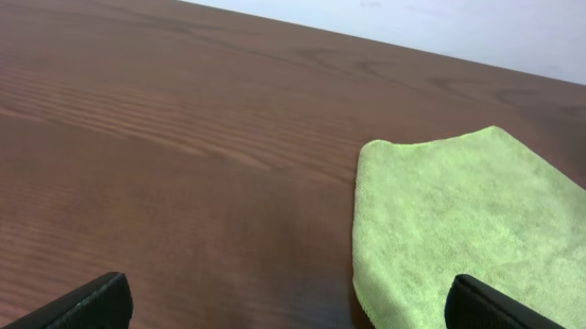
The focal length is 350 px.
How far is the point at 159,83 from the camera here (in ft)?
1.284

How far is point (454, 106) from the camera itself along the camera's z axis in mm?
460

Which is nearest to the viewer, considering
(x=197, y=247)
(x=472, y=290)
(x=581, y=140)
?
(x=472, y=290)

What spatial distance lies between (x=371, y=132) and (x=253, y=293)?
0.752 feet

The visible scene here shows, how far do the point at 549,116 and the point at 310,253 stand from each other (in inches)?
16.81

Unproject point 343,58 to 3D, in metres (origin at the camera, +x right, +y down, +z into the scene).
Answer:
(0.073, -0.153, 0.506)

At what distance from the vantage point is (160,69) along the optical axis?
411 mm

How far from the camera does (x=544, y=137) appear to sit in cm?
44.0

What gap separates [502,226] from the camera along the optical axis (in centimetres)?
31.5

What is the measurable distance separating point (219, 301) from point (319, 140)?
0.640 feet

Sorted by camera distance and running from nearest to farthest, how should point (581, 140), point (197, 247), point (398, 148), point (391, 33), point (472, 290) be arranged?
1. point (472, 290)
2. point (197, 247)
3. point (398, 148)
4. point (581, 140)
5. point (391, 33)

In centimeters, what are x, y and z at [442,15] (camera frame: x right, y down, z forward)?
(23.5, -23.5, 55.0)

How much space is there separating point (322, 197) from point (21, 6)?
0.500 m

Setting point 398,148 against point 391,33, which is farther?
point 391,33

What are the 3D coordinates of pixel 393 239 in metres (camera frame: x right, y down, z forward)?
(0.082, 0.062, 0.284)

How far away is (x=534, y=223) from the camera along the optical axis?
32.5 cm

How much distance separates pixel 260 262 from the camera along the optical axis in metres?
0.252

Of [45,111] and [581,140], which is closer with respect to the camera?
[45,111]

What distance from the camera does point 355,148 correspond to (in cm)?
36.4

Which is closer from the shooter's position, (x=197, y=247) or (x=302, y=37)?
(x=197, y=247)

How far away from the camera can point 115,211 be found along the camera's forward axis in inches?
10.32

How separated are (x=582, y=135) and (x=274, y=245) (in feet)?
1.487
